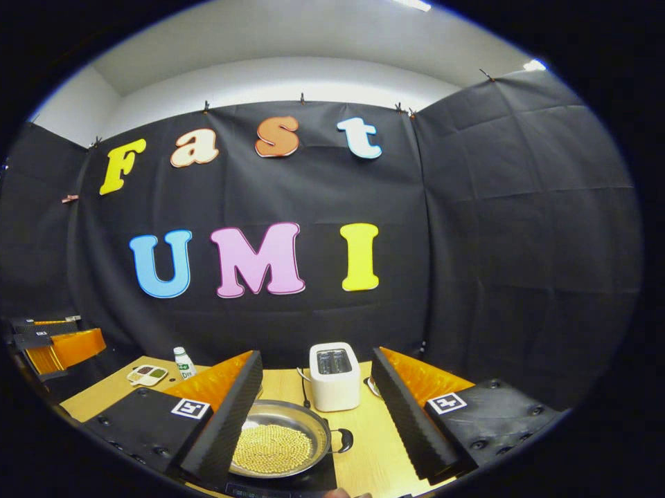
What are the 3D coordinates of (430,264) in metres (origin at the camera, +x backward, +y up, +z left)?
(-1.032, -0.085, -0.489)

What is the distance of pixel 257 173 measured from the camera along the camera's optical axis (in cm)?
91.3

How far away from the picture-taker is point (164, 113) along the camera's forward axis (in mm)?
815

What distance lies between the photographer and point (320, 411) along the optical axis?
1.482 feet

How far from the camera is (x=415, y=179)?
1.054m

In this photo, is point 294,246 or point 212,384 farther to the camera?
point 294,246

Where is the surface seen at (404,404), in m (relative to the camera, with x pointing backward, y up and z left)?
(-0.073, -0.079, -0.035)

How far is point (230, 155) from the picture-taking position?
0.875m

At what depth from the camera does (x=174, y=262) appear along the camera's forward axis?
2.518 ft

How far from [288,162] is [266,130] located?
267 millimetres

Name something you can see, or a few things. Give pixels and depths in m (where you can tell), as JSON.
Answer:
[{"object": "white toaster", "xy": [334, 376], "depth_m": 0.448}, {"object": "small bottle", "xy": [185, 362], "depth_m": 0.496}, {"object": "seasoning tray", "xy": [147, 373], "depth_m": 0.500}, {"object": "pot", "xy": [278, 443]}, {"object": "cooktop", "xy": [285, 484]}]

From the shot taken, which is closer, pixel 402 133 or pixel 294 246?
pixel 294 246

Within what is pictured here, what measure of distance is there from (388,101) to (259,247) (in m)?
1.337

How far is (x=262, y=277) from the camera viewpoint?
88.2 centimetres

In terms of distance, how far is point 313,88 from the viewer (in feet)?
3.476

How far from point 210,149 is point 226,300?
2.625 feet

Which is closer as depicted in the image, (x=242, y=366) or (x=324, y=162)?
(x=242, y=366)

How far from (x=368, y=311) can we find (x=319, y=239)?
0.421 metres
